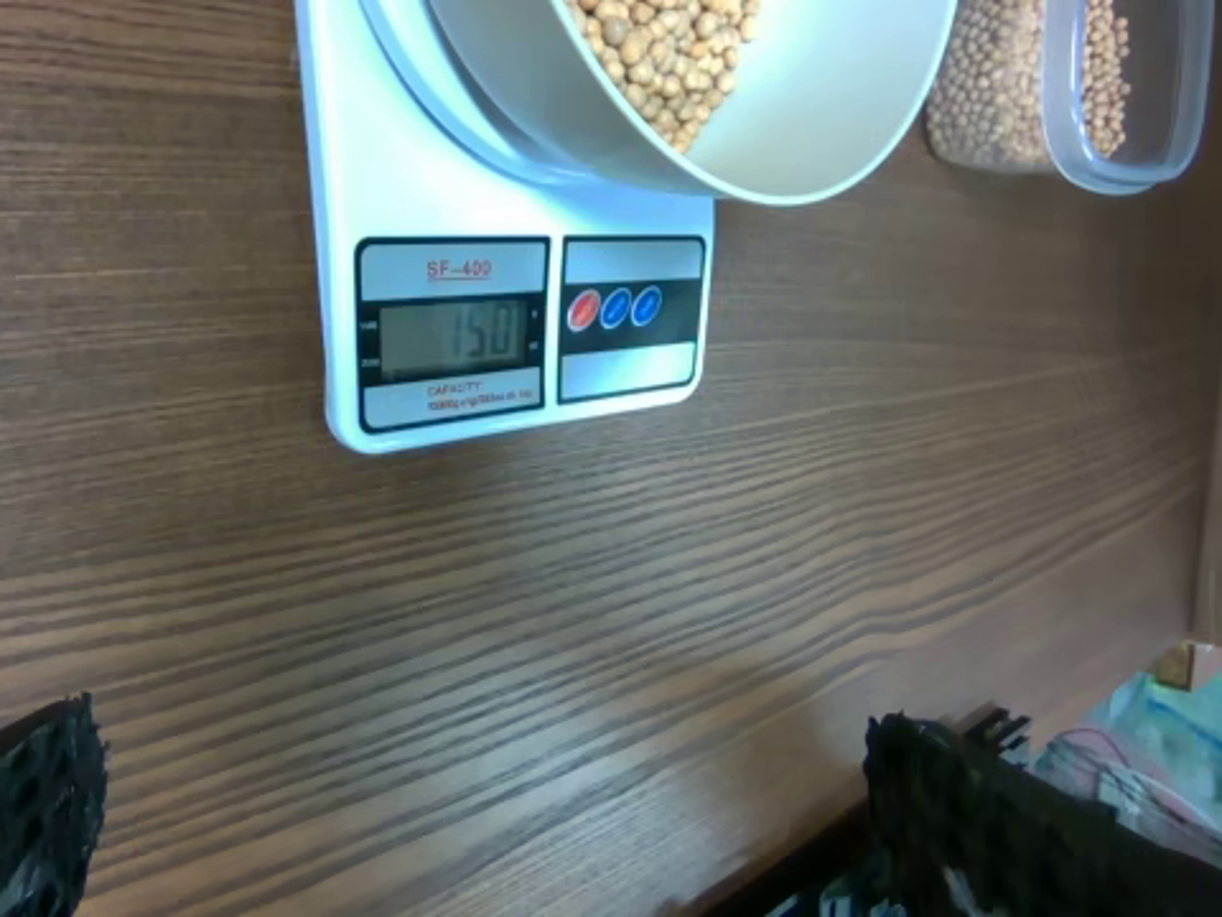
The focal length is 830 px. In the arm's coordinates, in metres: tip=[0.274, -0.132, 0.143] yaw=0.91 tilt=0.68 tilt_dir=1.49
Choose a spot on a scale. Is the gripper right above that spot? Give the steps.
Scale: pixel (512, 268)
Going straight down, the gripper lands at: (179, 528)
Error right in the image ≈ 0.096 m
Error up in the image ≈ 0.076 m
Image right, in the arm's axes = (cos(yaw), sin(yaw)) = (cos(0.91), sin(0.91)) = (0.614, 0.790)
Image up, in the arm's axes = (-sin(yaw), cos(yaw)) = (-0.790, 0.614)
Move = error right × image right + error up × image up = 0.096 × (0.614, 0.790) + 0.076 × (-0.790, 0.614) = (-0.001, 0.123) m
Target = tip + move = (0.274, -0.132) + (-0.001, 0.123) = (0.273, -0.009) m
Length of the move = √((-0.001)² + 0.123²) = 0.123 m
Lined up (within 0.02 m)? 0.123 ≥ 0.02, so no
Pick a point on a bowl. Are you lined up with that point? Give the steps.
Bowl: pixel (836, 75)
Going straight down, the gripper lands at: (179, 528)
Error right in the image ≈ 0.171 m
Error up in the image ≈ 0.133 m
Image right, in the arm's axes = (cos(yaw), sin(yaw)) = (cos(0.91), sin(0.91)) = (0.614, 0.790)
Image up, in the arm's axes = (-sin(yaw), cos(yaw)) = (-0.790, 0.614)
Move = error right × image right + error up × image up = 0.171 × (0.614, 0.790) + 0.133 × (-0.790, 0.614) = (0.000, 0.217) m
Target = tip + move = (0.274, -0.132) + (0.000, 0.217) = (0.274, 0.085) m
Length of the move = √(0.000² + 0.217²) = 0.217 m
Lined up (within 0.02 m)? 0.217 ≥ 0.02, so no
